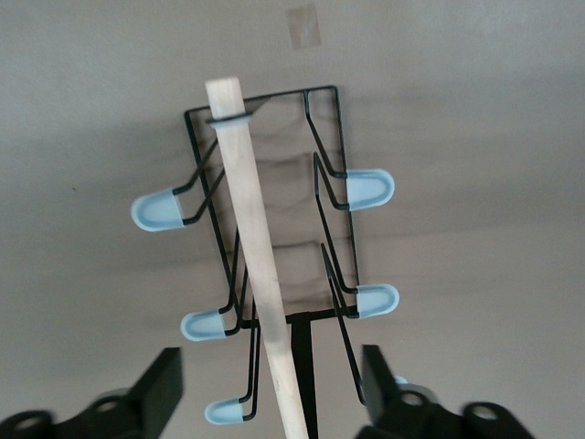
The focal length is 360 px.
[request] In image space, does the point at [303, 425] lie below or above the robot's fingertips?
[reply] below
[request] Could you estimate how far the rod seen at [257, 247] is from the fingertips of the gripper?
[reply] 0.052 m
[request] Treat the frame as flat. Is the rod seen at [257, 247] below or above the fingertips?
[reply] above
